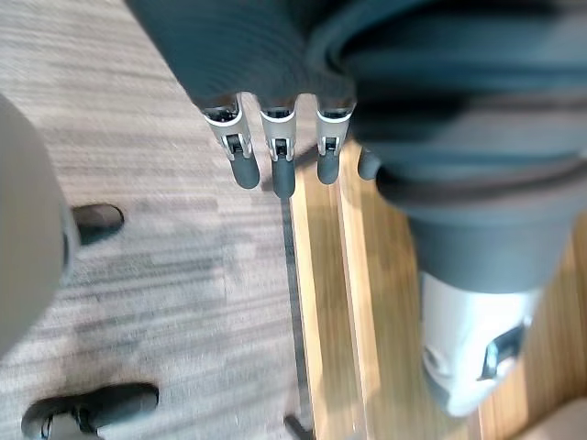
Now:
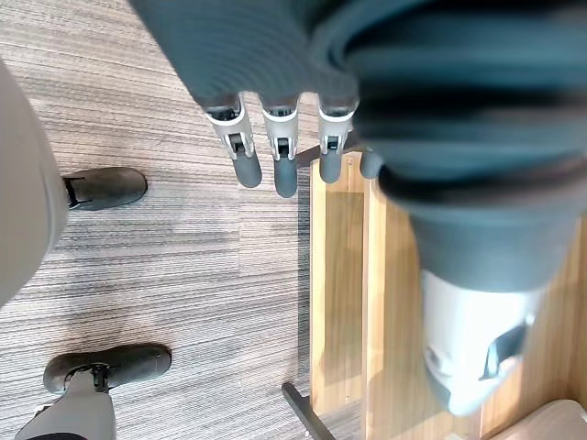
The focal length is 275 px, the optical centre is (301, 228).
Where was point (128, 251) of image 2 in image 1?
[107, 287]
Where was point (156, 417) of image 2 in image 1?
out of view
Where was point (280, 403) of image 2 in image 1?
[282, 438]
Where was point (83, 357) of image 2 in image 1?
[61, 401]
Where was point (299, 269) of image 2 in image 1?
[290, 290]
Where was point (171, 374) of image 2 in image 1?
[159, 413]
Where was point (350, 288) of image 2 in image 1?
[342, 304]
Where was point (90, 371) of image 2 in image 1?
[70, 415]
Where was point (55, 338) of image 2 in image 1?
[34, 384]
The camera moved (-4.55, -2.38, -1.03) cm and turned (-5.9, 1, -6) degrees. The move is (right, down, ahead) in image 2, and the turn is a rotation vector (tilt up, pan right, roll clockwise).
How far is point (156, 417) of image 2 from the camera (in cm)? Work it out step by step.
Same point in image 1: out of view, so can't triangulate
Depth ≈ 53.3 cm
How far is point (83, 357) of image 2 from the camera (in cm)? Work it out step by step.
Same point in image 1: (61, 401)
Lens distortion: small
Without the rotation = (61, 401) rotated by (5.9, -1, 6) degrees = (51, 341)
Disparity in x = 51 - 83 = -32 px
Pixels from centre = 51 - 301 = -250 px
Depth = (focal length · move right - pixels from centre · move ahead) / disparity = (275 · (-4.55) - (-250) · (-1.03)) / (-32) = (-1251.25 - 257.5) / (-32) = -1508.75 / (-32) = 47.1 cm
